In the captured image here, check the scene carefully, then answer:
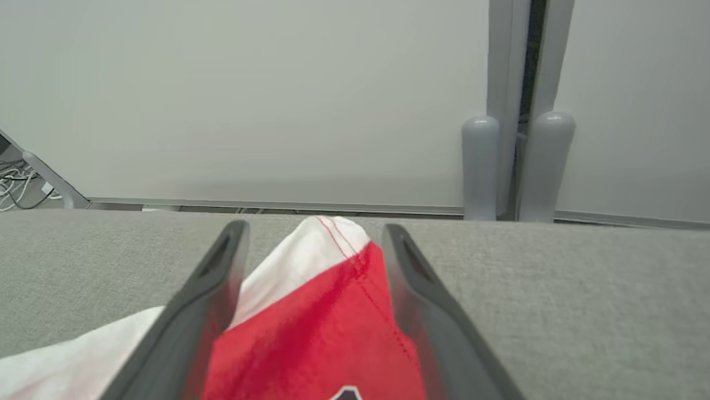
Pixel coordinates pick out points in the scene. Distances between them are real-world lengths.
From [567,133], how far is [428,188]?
6.54 inches

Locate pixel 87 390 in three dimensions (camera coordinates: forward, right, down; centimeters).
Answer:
(15.5, -13.6, 9.7)

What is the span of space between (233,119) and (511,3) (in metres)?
0.344

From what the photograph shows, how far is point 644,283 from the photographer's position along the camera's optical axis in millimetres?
151

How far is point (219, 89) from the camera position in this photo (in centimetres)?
43.2

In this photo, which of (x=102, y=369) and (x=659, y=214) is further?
(x=659, y=214)

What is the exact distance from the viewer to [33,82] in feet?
1.646

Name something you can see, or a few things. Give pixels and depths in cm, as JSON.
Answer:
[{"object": "grey post", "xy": [514, 104], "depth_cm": 36.3}]

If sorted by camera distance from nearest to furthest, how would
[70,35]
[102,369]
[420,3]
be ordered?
[102,369]
[420,3]
[70,35]

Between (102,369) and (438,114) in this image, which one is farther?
(438,114)

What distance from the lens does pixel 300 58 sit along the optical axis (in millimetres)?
375

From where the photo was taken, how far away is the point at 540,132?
0.375 m

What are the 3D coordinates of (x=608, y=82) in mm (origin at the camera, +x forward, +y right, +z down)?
(328, 226, -105)

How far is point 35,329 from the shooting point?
193 mm

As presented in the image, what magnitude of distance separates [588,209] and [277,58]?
414 mm

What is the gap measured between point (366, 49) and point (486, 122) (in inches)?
5.81

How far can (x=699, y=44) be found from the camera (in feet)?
0.947

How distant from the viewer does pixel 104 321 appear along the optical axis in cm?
18.9
